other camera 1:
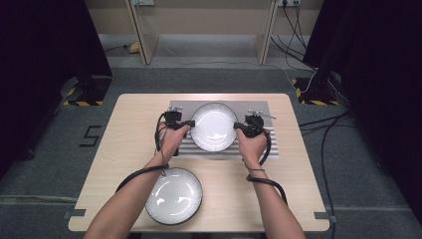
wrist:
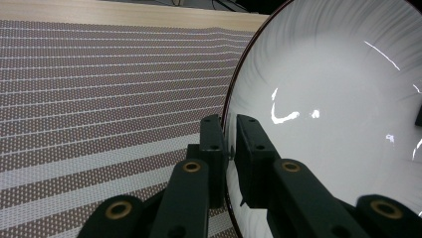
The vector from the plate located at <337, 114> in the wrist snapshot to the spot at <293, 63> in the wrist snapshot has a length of two inches.
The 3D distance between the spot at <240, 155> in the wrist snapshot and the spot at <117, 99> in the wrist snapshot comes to six inches.
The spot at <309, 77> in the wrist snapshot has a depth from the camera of six inches.
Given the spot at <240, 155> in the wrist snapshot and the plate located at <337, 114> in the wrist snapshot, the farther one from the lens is the plate located at <337, 114> in the wrist snapshot.
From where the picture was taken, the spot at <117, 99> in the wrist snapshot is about seven inches away.
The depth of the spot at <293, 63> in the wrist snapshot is six inches.
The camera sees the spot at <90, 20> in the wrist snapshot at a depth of nine inches.
